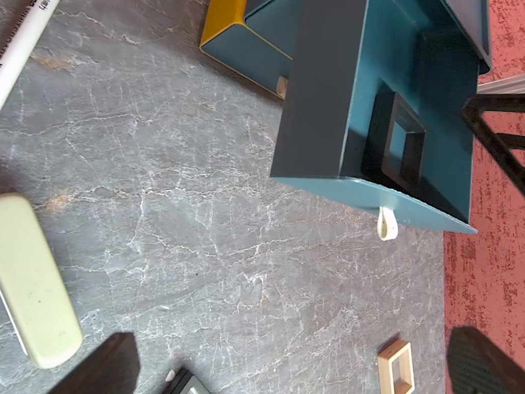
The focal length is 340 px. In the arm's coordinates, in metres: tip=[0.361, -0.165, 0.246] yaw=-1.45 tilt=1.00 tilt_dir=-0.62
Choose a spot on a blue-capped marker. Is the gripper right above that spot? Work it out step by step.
Blue-capped marker: pixel (26, 30)
Going straight down, the gripper lands at: (65, 272)
Offset right in the image ≈ -0.046 m
Offset up in the image ≈ 0.160 m
Image right, in the arm's axes = (cos(yaw), sin(yaw)) = (cos(-1.45), sin(-1.45)) = (0.121, -0.993)
Image up, in the arm's axes = (-sin(yaw), cos(yaw)) = (0.993, 0.121)
Move = offset right * image right + offset up * image up = -0.046 * (0.121, -0.993) + 0.160 * (0.993, 0.121) = (0.153, 0.065) m
New position = tip + move = (0.361, -0.165) + (0.153, 0.065) = (0.514, -0.100) m
Length of the move = sqrt(0.153^2 + 0.065^2) = 0.166 m
Lined up (within 0.02 m)? 0.166 >= 0.02, so no
